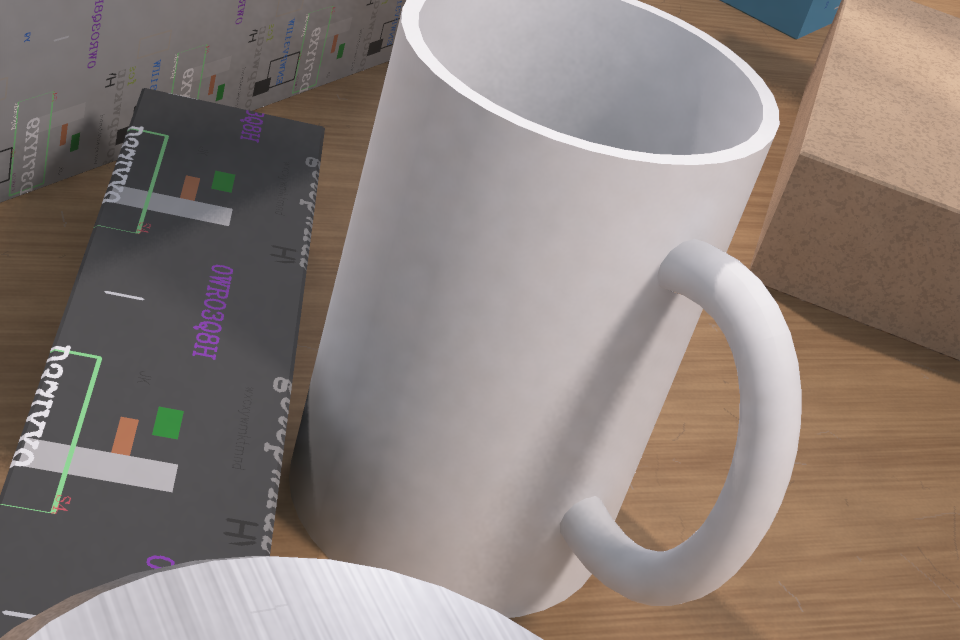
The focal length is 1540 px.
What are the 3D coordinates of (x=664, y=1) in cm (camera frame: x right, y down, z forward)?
(7.2, -12.5, 60.2)

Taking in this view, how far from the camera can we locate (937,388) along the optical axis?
420 mm

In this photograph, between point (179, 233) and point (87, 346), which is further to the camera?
point (179, 233)

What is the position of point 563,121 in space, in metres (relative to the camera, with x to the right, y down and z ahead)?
(0.017, -0.041, 0.315)

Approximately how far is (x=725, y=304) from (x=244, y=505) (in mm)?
88

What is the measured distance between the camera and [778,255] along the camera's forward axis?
0.434 m

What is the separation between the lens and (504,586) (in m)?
0.301

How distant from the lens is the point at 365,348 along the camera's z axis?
0.283 m

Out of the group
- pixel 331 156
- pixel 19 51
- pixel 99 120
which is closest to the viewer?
pixel 19 51

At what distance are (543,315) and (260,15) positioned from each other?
0.644 feet

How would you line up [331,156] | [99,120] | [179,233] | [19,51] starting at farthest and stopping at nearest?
[331,156] > [99,120] > [19,51] > [179,233]

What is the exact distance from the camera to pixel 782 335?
9.79 inches

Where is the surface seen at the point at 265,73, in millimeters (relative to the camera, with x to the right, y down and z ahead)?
(-62, -71, 441)

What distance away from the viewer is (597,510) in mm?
293

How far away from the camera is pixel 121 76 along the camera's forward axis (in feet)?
1.278

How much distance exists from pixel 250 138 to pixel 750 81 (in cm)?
13.2

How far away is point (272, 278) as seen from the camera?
1.052 feet

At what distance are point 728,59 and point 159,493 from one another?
13.1 centimetres

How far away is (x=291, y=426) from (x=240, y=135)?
74 mm

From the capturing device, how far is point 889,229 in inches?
16.56

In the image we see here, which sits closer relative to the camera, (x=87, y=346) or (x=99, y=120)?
(x=87, y=346)

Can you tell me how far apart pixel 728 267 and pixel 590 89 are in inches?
2.79
